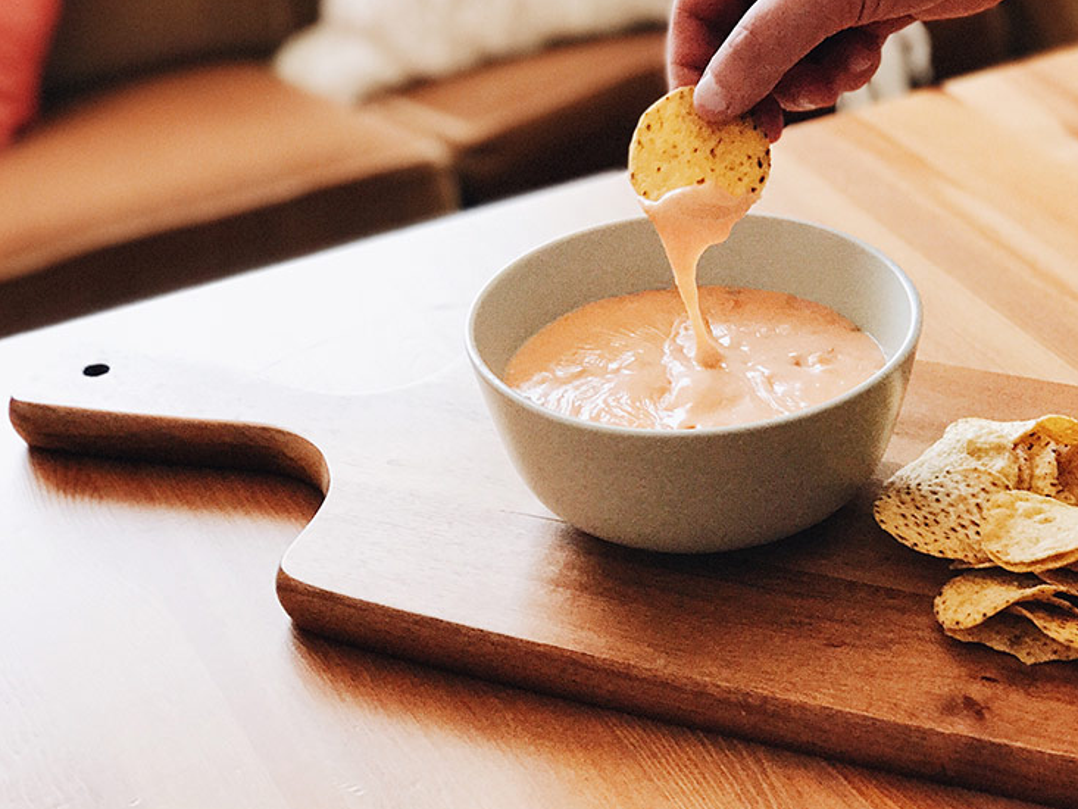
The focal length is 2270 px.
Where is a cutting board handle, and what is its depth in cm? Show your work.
Position in the image: (168, 417)
Opposite edges: (15, 396), (318, 447)
Apparent span = √((318 - 15)² + (447 - 396)²) = 307 px
Physical span ≈ 12.0 cm
Depth = focal length × physical span / apparent span = 2270 × 12.0 / 307 = 88.7 cm
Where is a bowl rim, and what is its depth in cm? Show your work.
Position in the image: (694, 430)
Opposite edges: (469, 358), (921, 327)
Apparent span = √((921 - 469)² + (358 - 327)²) = 453 px
Physical span ≈ 15.4 cm
Depth = focal length × physical span / apparent span = 2270 × 15.4 / 453 = 77.2 cm
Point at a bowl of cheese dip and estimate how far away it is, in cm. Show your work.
Position in the image: (675, 409)
Opposite edges: (481, 387), (911, 368)
Apparent span = √((911 - 481)² + (387 - 368)²) = 430 px
Physical span ≈ 15.3 cm
Depth = focal length × physical span / apparent span = 2270 × 15.3 / 430 = 80.8 cm
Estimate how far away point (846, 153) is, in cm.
110.9
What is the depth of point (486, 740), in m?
0.742
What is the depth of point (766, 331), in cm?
85.4
